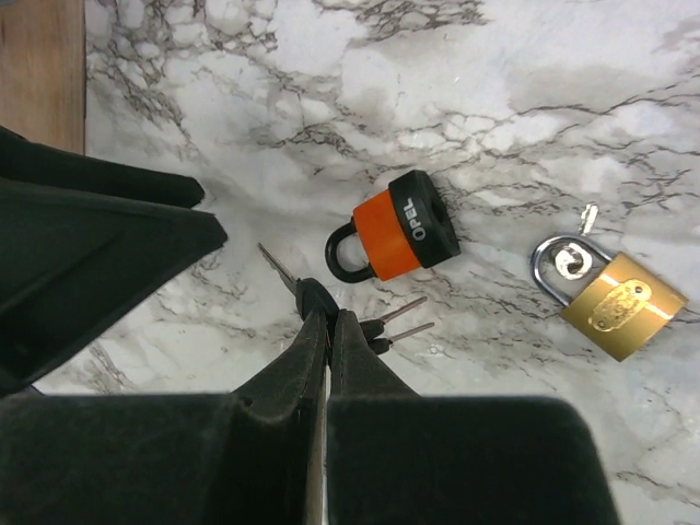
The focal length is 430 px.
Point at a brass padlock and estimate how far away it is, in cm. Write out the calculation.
Pixel: (628, 303)
Edges: (574, 325), (626, 256)
Apparent size = √((626 − 574)² + (325 − 256)²) = 86 px
Actual size ≈ 3.6 cm
Depth = focal length × actual size ÷ apparent size = 430 × 3.6 ÷ 86 = 18.0 cm
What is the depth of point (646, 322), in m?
0.173
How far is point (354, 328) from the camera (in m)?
0.124
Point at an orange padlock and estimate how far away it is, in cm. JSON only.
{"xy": [405, 229], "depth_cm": 20.5}
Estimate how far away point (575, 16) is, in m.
0.184
